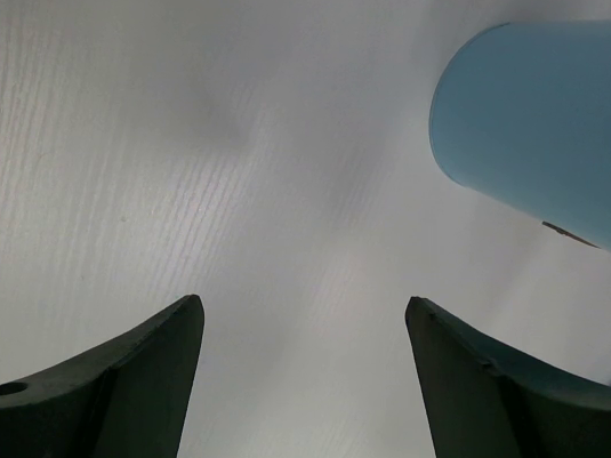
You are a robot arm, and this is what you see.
I'd like the distance from the camera to the lunch box @ <563, 130>.
(a) 39.2cm
(b) 19.7cm
(c) 156.0cm
(d) 78.2cm

b

Tell me how far into the scene pixel <243, 250> sits, measured from the camera.
(a) 40.9cm
(b) 26.9cm

b

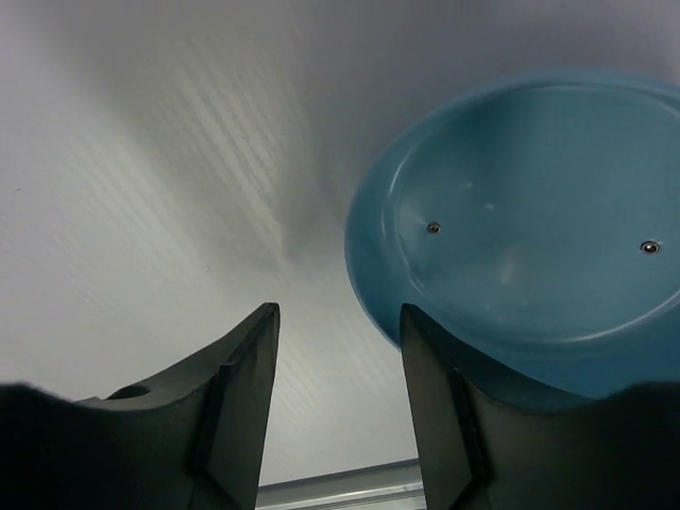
I'd like the distance from the camera to the lid @ <532, 245>.
(a) 4.6cm
(b) 13.8cm
(c) 8.0cm
(d) 2.7cm

b

Tell me how far into the scene pixel <303, 219> sits, measured from the camera.
(a) 9.2cm
(b) 14.8cm
(c) 3.6cm
(d) 5.8cm

b

